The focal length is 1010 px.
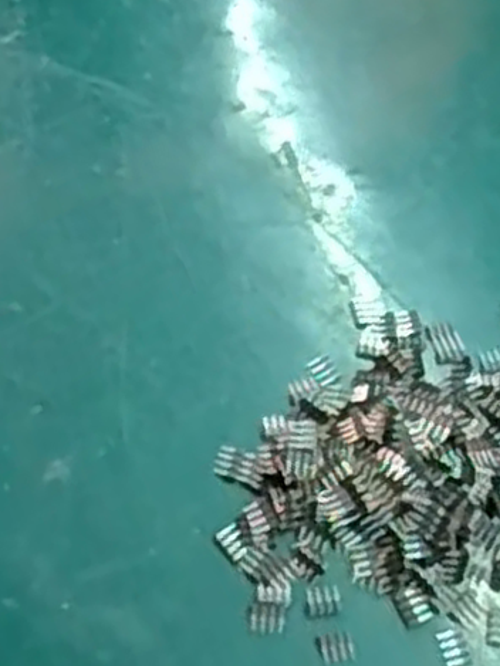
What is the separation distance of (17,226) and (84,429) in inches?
3.06

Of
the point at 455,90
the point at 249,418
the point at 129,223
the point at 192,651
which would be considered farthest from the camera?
the point at 455,90

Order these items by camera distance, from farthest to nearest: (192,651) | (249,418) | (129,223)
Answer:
(129,223) > (249,418) > (192,651)

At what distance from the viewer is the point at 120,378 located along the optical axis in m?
0.318

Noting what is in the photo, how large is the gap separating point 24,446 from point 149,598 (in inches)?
2.32

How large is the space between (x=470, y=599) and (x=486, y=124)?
179 millimetres

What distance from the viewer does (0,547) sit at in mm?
290

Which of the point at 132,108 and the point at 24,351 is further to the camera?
the point at 132,108

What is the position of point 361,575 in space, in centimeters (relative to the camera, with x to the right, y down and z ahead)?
(3.2, 7.0, 29.6)

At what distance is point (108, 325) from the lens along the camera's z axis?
326 millimetres

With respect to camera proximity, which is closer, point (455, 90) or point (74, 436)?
point (74, 436)

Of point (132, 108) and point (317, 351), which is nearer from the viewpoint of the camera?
point (317, 351)

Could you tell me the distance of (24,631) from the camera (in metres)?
0.281

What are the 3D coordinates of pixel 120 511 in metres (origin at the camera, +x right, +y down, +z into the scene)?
(-0.039, 0.053, 0.299)

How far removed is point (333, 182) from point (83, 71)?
0.104m

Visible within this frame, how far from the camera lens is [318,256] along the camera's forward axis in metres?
0.346

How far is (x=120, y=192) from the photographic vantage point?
0.352 m

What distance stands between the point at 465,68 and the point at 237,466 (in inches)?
7.54

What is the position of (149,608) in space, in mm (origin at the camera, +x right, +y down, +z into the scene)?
(-28, 77, 287)

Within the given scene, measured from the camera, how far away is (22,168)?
1.149 feet

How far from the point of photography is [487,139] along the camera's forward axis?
1.241 feet

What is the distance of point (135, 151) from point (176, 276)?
0.055m

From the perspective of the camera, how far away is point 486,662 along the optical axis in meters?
0.291
